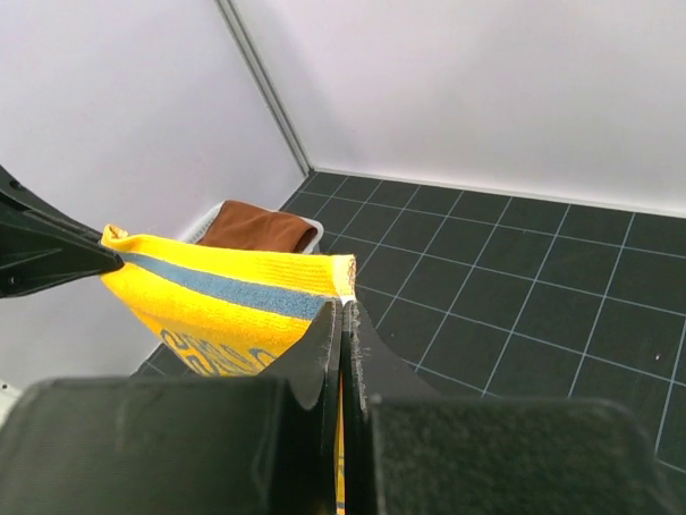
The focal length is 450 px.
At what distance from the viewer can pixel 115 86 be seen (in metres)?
0.828

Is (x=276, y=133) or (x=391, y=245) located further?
(x=276, y=133)

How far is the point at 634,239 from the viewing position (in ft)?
2.341

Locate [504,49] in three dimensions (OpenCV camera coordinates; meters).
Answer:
(0.258, -0.333, 0.698)

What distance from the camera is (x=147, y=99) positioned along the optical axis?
0.879 m

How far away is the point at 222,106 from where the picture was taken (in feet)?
3.311

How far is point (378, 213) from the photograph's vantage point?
98.3 cm

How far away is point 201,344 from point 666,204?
0.805 m

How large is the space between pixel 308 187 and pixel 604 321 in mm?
746

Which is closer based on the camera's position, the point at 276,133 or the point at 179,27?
the point at 179,27

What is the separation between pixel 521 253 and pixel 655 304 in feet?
0.707

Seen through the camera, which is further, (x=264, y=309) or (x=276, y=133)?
(x=276, y=133)

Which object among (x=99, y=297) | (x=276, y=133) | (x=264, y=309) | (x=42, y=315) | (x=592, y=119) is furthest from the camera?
(x=276, y=133)

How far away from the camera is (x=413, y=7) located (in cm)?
73.4

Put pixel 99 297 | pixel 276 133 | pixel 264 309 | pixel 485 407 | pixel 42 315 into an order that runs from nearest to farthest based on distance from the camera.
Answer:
pixel 485 407 → pixel 264 309 → pixel 42 315 → pixel 99 297 → pixel 276 133

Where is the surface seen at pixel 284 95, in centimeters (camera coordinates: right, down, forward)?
(-14.4, -39.5, 108.3)

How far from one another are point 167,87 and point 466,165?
2.081 feet

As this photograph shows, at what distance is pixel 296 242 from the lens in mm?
808

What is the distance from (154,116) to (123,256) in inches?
27.53

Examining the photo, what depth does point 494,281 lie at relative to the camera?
75.6 centimetres

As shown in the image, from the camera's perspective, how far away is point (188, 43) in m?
0.913

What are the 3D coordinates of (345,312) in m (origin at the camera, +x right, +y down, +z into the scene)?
(0.001, 0.015, 0.123)

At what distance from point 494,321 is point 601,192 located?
320mm
